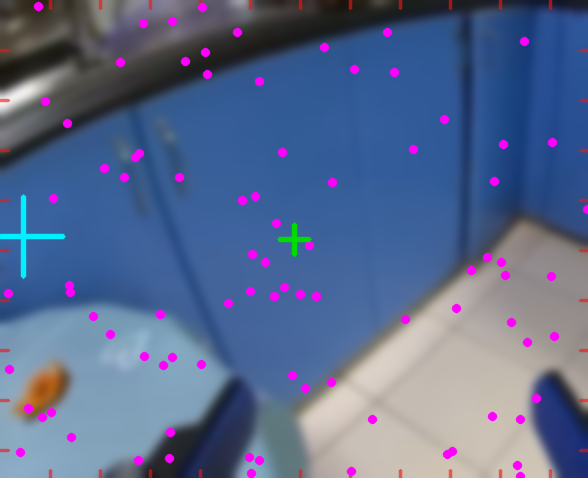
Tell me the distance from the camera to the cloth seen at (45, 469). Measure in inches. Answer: 11.6 inches
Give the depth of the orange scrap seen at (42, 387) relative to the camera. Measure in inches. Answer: 14.1 inches
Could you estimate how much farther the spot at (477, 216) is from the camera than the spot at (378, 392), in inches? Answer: 7.3 inches
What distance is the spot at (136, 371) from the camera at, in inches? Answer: 14.6 inches
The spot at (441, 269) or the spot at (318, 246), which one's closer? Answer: the spot at (318, 246)
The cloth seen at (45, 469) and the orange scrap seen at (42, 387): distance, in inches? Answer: 3.3 inches
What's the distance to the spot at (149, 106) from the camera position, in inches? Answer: 21.8 inches
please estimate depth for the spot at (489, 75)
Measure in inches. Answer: 38.5 inches
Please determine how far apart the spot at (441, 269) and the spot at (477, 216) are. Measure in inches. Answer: 7.1 inches
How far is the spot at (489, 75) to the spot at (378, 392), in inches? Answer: 31.5 inches
